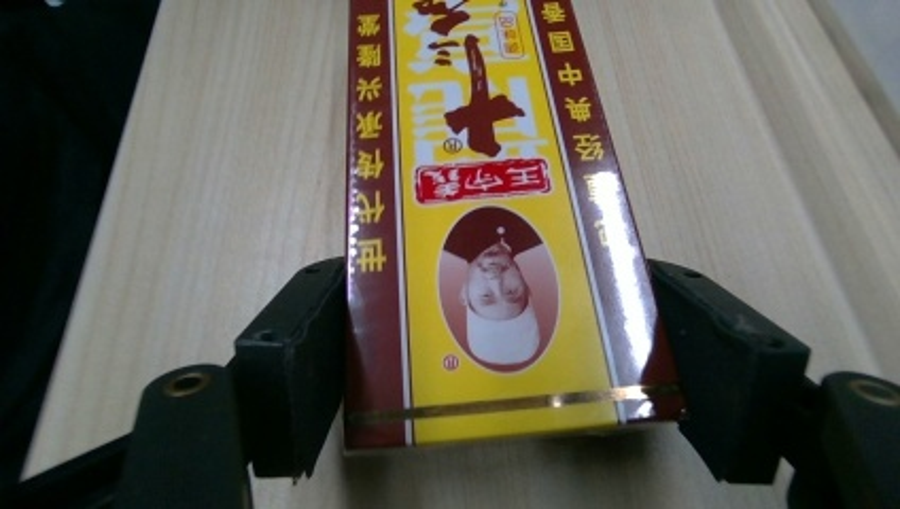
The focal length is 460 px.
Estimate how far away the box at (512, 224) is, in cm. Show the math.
Real span: about 5.1 cm
Endpoints: (349, 224), (633, 224)
Span in pixels = 633 - 349 = 284 px
Distance = focal length * real span / span in pixels = 460 * 5.1 / 284 = 8.3 cm
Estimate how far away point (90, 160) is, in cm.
18.7
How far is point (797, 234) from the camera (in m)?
0.116
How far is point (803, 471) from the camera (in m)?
0.062
